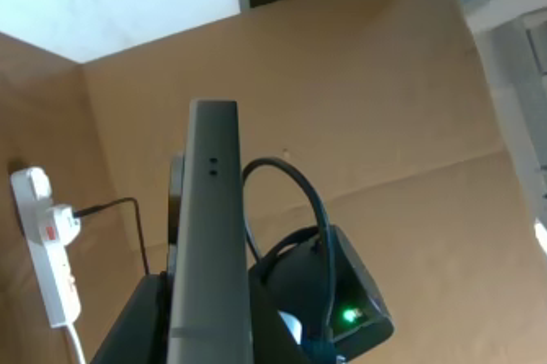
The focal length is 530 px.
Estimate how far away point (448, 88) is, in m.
1.026
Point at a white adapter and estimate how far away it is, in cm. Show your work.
Pixel: (48, 221)
Endpoints: (34, 168), (77, 317)
Size in pixels = sqrt((77 - 34)^2 + (317 - 168)^2) = 155 px
Real size: about 20.7 cm
Distance = focal length * real size / size in pixels = 530 * 20.7 / 155 = 70.8 cm
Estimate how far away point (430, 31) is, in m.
1.033
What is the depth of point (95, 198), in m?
0.995
